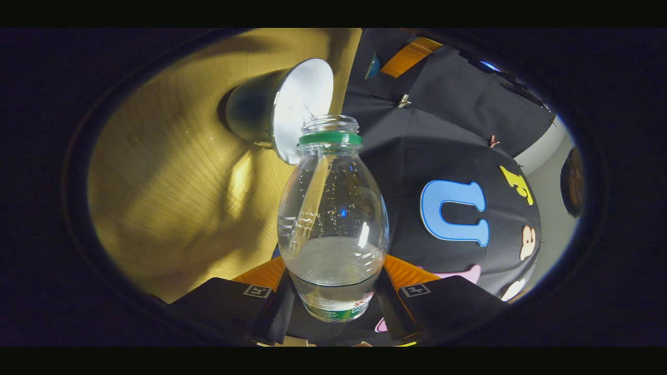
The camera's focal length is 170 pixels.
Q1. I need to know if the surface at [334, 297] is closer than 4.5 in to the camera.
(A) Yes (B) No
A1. A

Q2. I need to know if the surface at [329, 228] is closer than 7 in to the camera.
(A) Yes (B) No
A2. A

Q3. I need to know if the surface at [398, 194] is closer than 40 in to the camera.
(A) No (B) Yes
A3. B

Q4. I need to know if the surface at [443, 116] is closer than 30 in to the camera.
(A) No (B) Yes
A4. B

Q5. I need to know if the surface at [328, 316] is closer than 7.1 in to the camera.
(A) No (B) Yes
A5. B

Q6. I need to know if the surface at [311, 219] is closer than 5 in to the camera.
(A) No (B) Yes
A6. B

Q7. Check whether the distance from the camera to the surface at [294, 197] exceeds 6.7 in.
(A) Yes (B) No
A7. B

